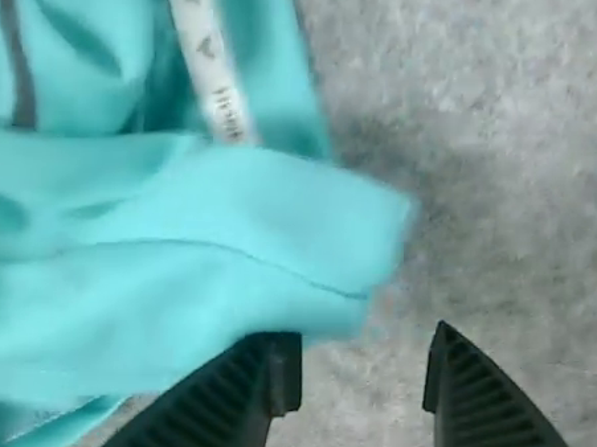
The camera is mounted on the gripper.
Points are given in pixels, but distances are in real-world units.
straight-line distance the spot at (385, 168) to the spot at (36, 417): 119 mm
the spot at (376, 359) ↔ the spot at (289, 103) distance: 77 mm
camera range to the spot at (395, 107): 153 mm
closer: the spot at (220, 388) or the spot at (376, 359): The spot at (220, 388)
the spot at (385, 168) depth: 157 mm
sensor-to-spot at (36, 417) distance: 171 mm
